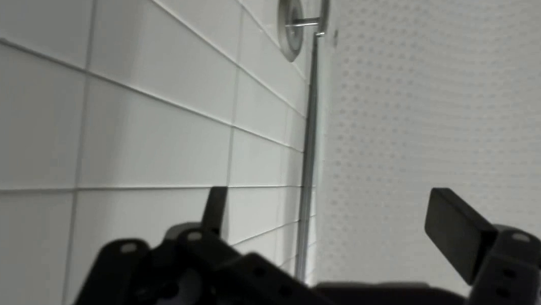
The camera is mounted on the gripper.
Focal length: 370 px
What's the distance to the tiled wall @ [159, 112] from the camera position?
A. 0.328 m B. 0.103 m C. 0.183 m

A. 0.328 m

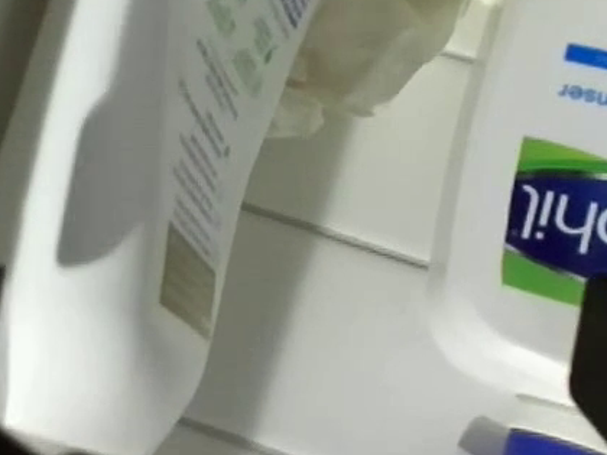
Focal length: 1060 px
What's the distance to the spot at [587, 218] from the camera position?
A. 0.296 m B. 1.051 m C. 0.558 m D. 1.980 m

A. 0.296 m

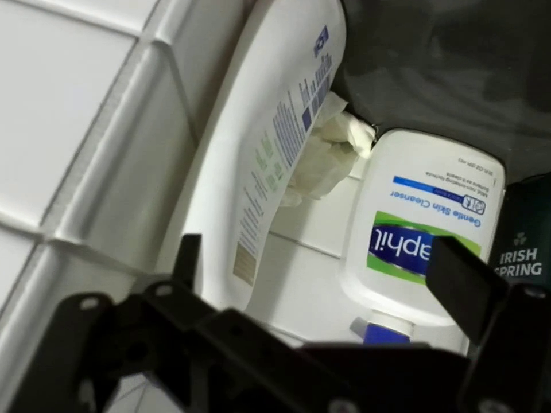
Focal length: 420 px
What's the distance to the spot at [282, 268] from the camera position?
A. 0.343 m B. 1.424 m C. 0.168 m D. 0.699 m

A. 0.343 m

